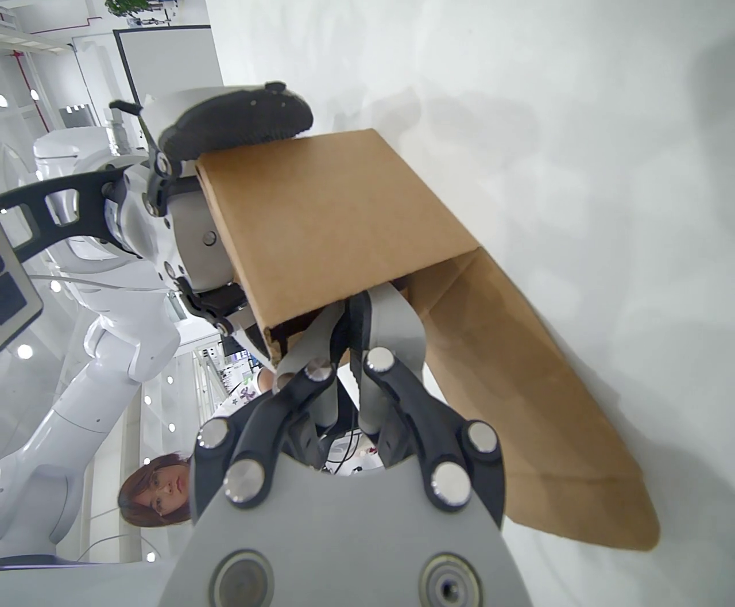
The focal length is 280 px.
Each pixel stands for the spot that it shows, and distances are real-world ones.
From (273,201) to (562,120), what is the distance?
0.290 ft

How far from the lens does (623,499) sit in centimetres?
7.7

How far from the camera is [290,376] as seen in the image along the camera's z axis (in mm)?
84

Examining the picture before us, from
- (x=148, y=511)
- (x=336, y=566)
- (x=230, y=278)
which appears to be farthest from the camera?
(x=148, y=511)

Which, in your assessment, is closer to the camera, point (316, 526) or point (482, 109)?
point (316, 526)

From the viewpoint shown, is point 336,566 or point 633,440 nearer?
point 336,566

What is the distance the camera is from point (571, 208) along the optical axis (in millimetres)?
70

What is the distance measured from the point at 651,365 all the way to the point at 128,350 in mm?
538

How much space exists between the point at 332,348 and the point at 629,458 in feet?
0.321

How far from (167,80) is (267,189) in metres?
1.471

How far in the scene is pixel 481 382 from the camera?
0.396ft

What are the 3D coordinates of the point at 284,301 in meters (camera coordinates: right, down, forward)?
(-0.022, 0.004, 0.079)

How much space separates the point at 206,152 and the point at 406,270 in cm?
8.6

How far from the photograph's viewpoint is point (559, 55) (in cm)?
6.0

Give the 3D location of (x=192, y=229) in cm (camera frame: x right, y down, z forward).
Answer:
(-8.2, -2.8, 13.0)

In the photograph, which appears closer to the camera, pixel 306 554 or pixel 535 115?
pixel 306 554

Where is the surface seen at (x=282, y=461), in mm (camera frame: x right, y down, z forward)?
(-18, 39, 60)

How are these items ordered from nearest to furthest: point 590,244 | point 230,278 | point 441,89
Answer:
point 590,244 → point 441,89 → point 230,278

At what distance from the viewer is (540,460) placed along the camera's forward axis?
10.2 cm

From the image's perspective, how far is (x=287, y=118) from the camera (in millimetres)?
104

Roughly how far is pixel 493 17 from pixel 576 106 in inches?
1.39

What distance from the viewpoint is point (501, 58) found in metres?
0.072

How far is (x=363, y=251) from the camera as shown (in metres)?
0.092
